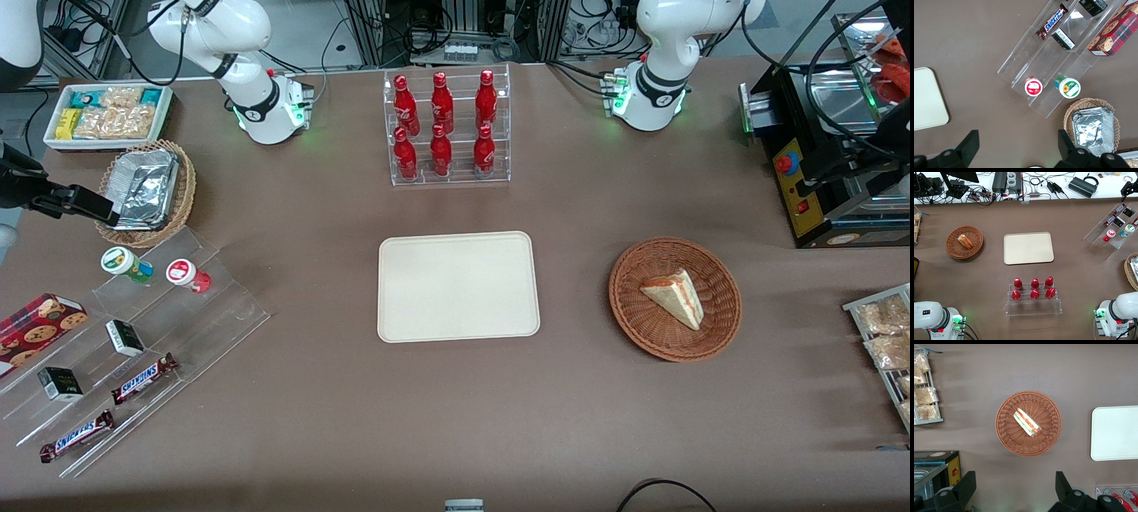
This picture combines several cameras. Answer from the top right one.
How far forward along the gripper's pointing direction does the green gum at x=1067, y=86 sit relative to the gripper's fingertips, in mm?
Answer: 207
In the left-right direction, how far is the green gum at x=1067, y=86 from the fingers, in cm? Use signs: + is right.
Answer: +11.5
